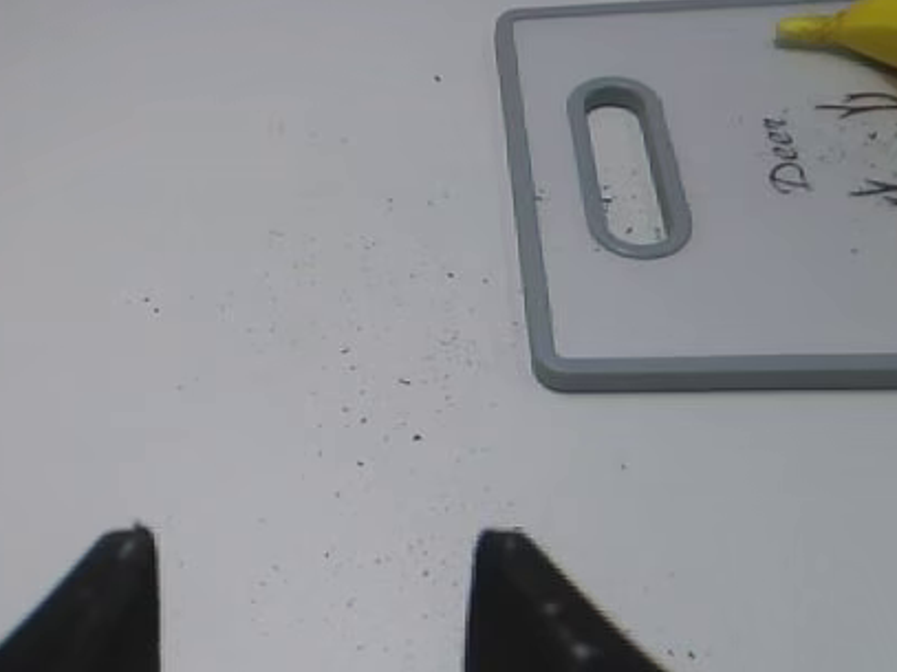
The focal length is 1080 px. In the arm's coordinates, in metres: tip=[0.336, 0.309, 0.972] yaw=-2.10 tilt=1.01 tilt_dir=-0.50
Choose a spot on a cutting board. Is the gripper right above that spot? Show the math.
Cutting board: at (748, 358)
Going straight down, the gripper lands: below the picture
Offset right in the picture ≈ 0.152 m
Offset up in the picture ≈ 0.182 m
Picture right, in the arm's axes = (cos(yaw), sin(yaw)) = (cos(-2.10), sin(-2.10)) = (-0.505, -0.863)
Picture up, in the arm's axes = (-sin(yaw), cos(yaw)) = (0.863, -0.505)
Move = offset right * picture right + offset up * picture up = 0.152 * (-0.505, -0.863) + 0.182 * (0.863, -0.505) = (0.080, -0.223) m
Target = tip + move = (0.336, 0.309) + (0.080, -0.223) = (0.416, 0.086) m
Distance to move = sqrt(0.080^2 + (-0.223)^2) = 0.237 m
Lined up (within 0.02 m)? 0.237 >= 0.02, so no
